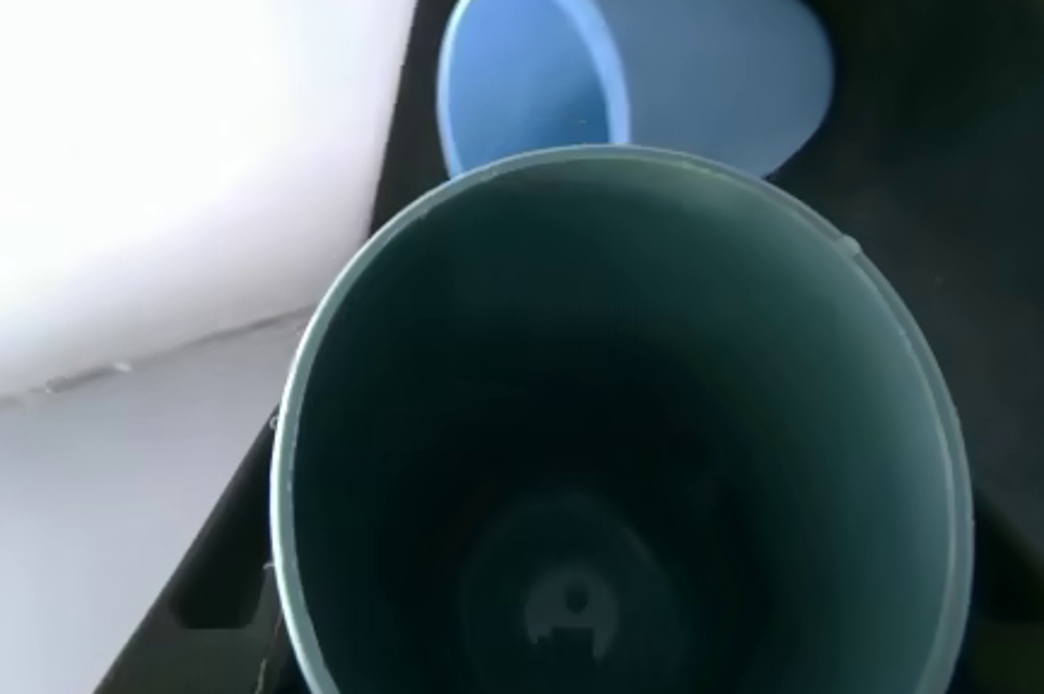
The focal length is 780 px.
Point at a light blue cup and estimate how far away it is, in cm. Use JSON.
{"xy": [685, 71], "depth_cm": 18.6}
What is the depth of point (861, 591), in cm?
9.6
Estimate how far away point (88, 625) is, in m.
0.496
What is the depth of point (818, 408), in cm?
10.4
